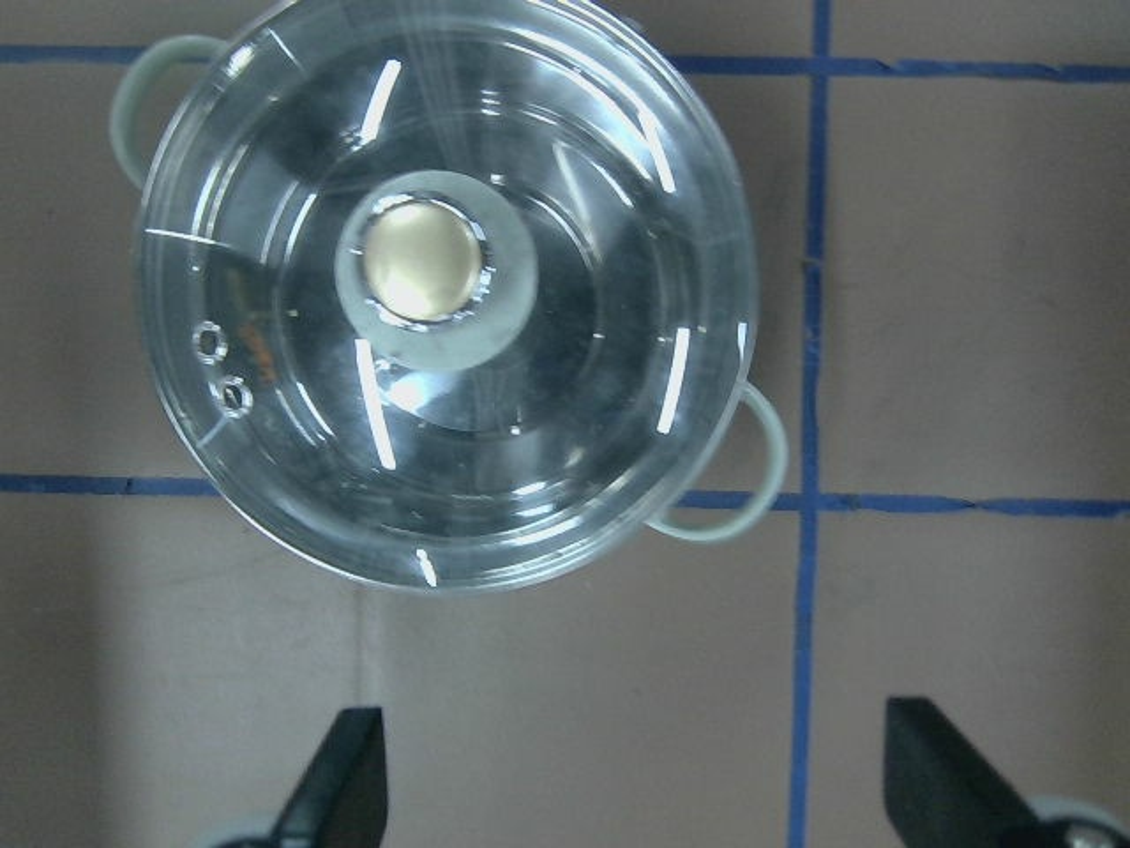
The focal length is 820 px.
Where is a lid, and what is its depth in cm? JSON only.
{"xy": [445, 251], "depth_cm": 26.0}
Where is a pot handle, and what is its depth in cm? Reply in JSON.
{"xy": [182, 48], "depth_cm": 39.0}
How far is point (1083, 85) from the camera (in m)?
0.44
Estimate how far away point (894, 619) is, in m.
0.46
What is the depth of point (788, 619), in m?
0.46
